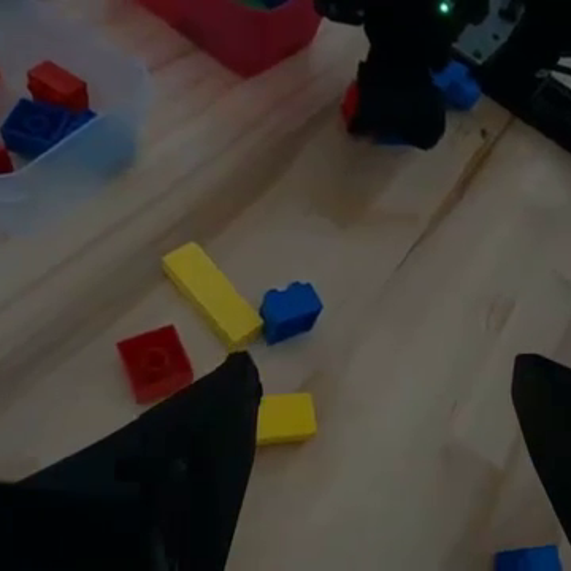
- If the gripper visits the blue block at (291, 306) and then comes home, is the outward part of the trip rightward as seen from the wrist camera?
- no
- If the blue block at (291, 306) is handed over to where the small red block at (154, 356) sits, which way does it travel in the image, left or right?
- left
